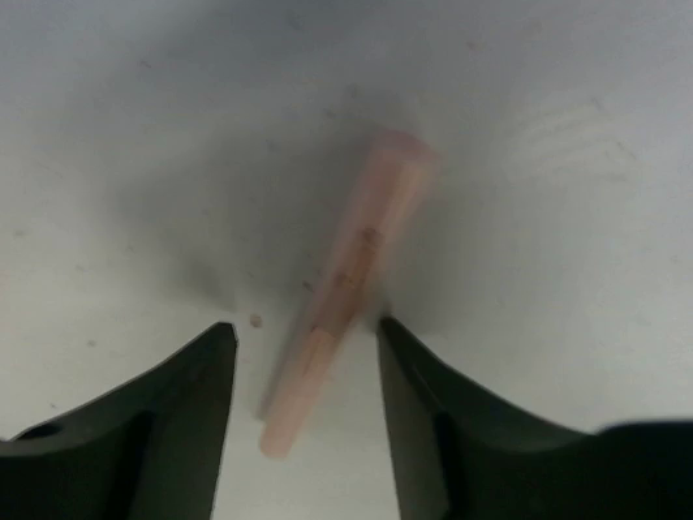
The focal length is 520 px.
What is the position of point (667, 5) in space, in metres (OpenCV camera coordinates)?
(0.055, -0.043, 0.090)

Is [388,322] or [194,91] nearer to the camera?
[194,91]

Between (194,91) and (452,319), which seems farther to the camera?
(452,319)

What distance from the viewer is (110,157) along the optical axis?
0.424 feet

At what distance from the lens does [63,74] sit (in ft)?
0.384

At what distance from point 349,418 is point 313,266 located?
0.068 m

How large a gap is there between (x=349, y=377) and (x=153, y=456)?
95 mm

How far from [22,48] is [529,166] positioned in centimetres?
11.7

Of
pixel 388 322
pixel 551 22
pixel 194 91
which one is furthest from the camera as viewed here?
pixel 388 322

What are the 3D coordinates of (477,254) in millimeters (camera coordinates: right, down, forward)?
(32, -1, 128)

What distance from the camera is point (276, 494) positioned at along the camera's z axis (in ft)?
0.738

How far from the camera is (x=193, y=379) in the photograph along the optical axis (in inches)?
3.86

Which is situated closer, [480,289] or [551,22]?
[551,22]

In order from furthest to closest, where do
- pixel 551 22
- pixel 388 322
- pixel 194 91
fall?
pixel 388 322, pixel 194 91, pixel 551 22

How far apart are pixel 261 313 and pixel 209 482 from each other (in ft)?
0.181

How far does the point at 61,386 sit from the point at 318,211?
0.478ft

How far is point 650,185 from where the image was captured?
110 mm

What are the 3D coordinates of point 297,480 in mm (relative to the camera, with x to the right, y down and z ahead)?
(-21, 92, 213)

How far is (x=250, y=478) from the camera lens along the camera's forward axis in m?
0.221

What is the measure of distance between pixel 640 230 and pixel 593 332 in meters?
0.033

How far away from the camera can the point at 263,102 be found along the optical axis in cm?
11.3

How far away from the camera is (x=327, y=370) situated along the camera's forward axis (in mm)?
165

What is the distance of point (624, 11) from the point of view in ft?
0.299
